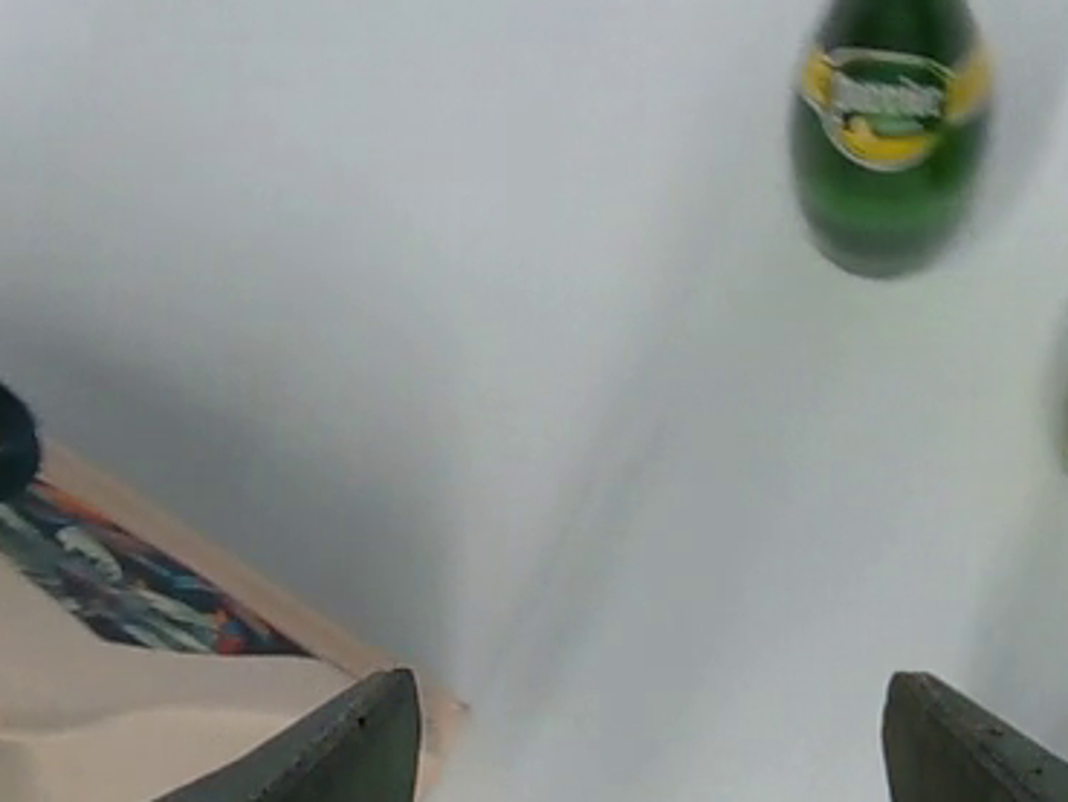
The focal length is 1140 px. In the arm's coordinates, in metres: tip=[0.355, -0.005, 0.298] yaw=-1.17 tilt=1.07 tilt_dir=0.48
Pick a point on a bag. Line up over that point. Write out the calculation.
Bag: pixel (82, 655)
Where the gripper would land: (769, 735)
Offset right in the picture ≈ -0.146 m
Offset up in the picture ≈ 0.014 m
Picture right, in the arm's axes = (cos(yaw), sin(yaw)) = (cos(-1.17), sin(-1.17)) = (0.390, -0.921)
Picture up, in the arm's axes = (-sin(yaw), cos(yaw)) = (0.921, 0.390)
Move = offset right · picture right + offset up · picture up = -0.146 · (0.390, -0.921) + 0.014 · (0.921, 0.390) = (-0.044, 0.140) m
Target = tip + move = (0.355, -0.005) + (-0.044, 0.140) = (0.311, 0.135) m
Length of the move = √((-0.044)² + 0.140²) = 0.147 m
Lined up already (within 0.02 m)? 0.147 ≥ 0.02, so no
